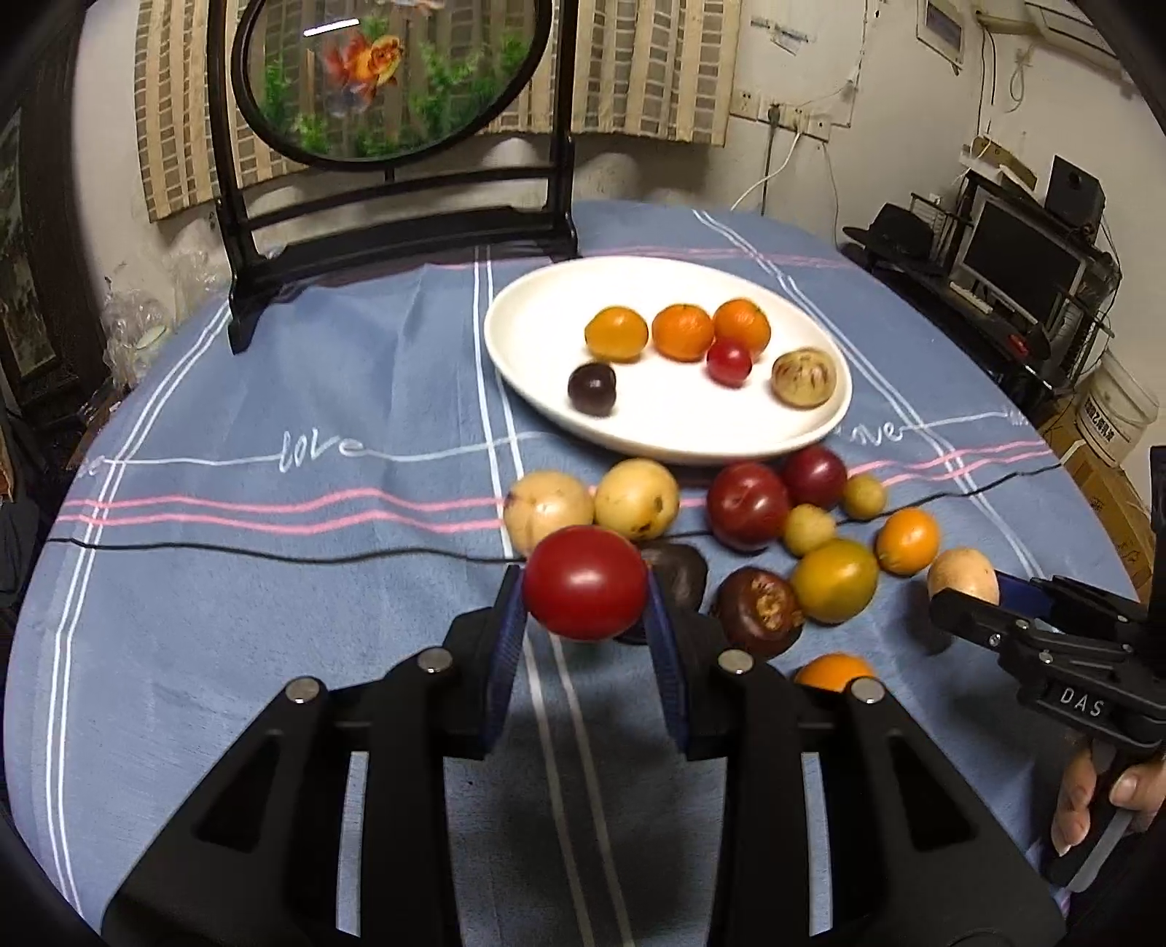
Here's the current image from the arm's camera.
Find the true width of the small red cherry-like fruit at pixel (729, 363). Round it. approx. 0.03 meters
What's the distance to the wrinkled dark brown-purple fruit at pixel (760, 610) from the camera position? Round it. approx. 0.17 meters
